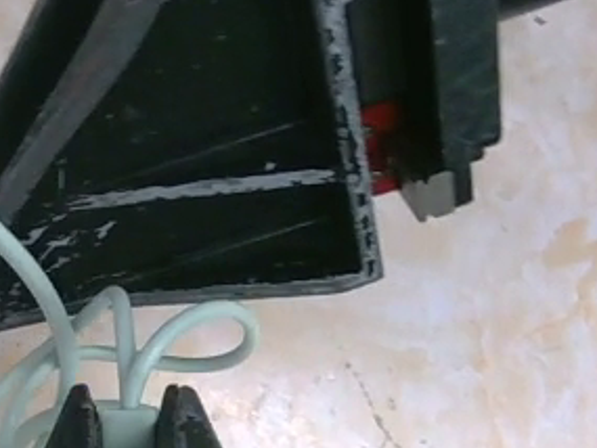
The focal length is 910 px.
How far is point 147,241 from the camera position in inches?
6.21

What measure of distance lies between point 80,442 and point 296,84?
0.212 feet

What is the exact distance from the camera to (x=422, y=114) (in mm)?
153

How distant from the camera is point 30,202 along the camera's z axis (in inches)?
6.00

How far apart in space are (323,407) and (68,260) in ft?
0.50

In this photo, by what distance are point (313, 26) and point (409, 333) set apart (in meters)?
0.20

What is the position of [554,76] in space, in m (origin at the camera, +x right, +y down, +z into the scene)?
(0.100, -0.058, 0.391)

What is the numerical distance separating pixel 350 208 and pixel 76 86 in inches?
1.90

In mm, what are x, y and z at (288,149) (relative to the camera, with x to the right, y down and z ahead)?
(-2, -12, 149)

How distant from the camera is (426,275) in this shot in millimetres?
329

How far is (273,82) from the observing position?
142 mm

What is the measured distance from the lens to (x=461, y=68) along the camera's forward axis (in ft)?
0.47

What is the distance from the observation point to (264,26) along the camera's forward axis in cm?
13.7

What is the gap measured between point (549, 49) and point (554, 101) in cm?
2.5

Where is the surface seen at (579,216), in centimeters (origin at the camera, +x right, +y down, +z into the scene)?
(10.5, -0.2, 36.9)

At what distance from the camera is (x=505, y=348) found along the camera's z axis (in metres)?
0.33

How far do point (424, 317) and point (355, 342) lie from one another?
30 millimetres

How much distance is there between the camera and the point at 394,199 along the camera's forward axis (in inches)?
13.18
